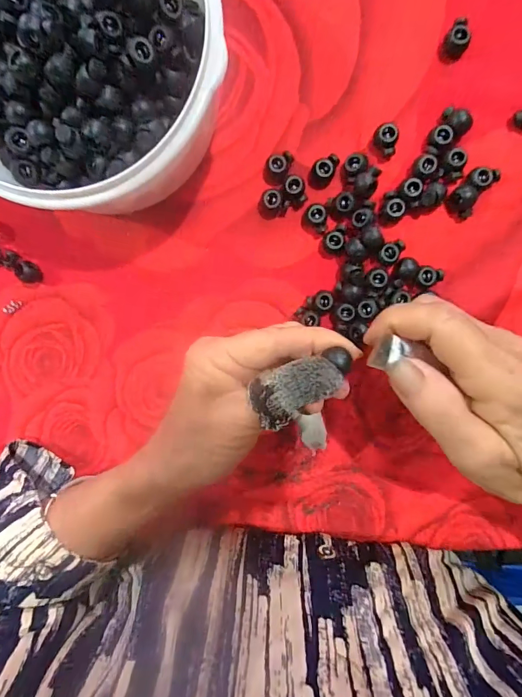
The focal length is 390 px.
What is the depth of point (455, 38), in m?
0.236
